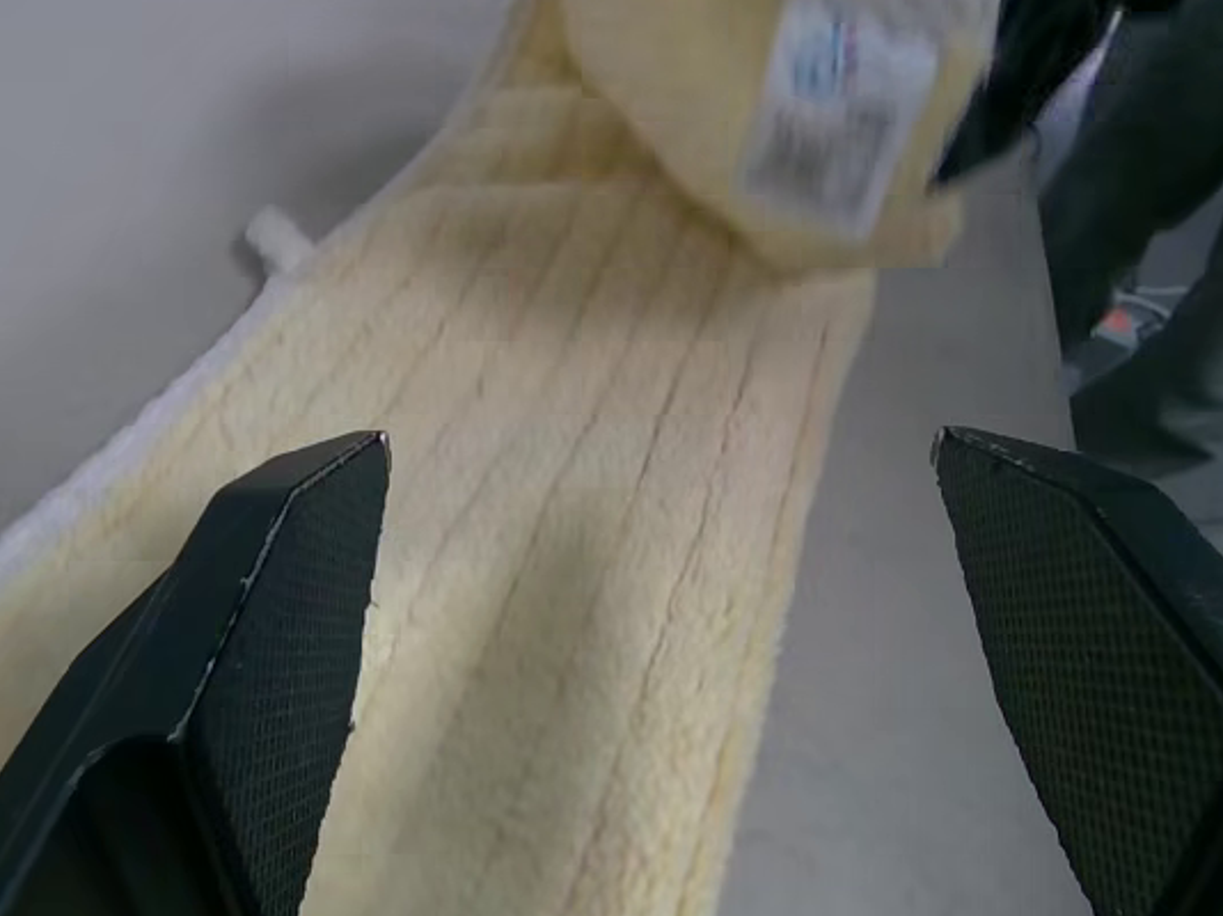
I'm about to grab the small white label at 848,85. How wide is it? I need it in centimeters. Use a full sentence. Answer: The estimated width of the small white label at 848,85 is 2.5 cm.
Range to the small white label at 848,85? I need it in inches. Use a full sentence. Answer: In this image, the depth of the small white label at 848,85 is roughly 5.7 in.
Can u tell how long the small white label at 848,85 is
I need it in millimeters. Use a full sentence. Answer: The longest side of the small white label at 848,85 is approximately 35 mm.
